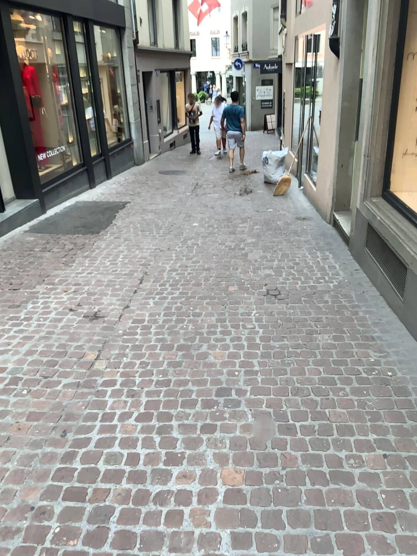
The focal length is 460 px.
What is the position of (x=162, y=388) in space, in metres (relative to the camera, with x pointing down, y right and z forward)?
(0.69, -0.26, 2.74)

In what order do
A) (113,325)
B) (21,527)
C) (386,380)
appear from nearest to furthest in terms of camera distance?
1. (21,527)
2. (386,380)
3. (113,325)

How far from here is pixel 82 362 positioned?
3.06 metres

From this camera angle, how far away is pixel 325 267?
4.57 m

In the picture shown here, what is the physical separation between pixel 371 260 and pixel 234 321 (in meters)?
1.29

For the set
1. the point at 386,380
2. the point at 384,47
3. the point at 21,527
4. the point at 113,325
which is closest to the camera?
the point at 21,527

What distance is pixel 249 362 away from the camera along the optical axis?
2.97 metres

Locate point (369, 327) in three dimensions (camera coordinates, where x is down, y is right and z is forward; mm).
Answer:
(400, 1153, 3316)

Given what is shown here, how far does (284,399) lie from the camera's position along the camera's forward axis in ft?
8.43

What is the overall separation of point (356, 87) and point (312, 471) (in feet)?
12.0

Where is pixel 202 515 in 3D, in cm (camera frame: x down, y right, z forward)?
(98, -2, 188)

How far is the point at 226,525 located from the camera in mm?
1829

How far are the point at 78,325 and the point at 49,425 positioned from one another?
1188mm

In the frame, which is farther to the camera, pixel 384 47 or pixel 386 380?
pixel 384 47

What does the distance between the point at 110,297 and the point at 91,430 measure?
1.78 m

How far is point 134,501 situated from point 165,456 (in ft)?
0.93

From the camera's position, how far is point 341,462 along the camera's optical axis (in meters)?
2.10

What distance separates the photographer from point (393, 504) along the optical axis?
6.17 ft

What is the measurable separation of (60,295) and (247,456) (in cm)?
256

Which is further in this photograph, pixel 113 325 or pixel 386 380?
pixel 113 325

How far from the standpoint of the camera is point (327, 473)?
205 cm

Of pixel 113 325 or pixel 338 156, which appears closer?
pixel 113 325

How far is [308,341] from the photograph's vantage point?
3191 millimetres
